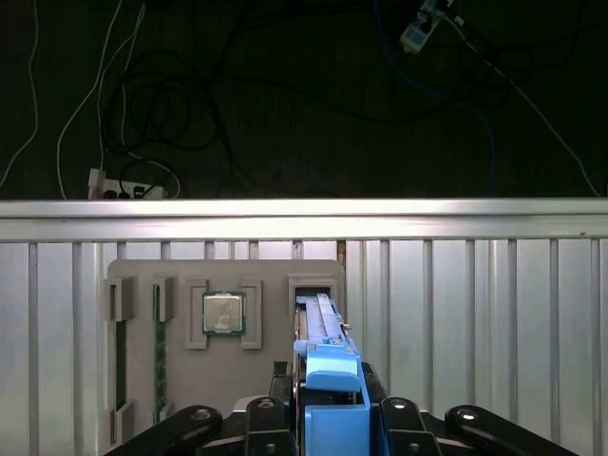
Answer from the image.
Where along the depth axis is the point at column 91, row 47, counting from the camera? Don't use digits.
Forty-six inches.

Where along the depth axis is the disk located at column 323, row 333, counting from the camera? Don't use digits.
Seven inches.

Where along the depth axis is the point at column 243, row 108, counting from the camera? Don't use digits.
Forty-six inches.

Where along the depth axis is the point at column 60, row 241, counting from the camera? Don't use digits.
Thirteen inches.

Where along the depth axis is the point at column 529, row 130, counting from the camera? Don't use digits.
Forty-seven inches.

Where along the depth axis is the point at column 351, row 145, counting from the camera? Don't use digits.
Forty-seven inches.

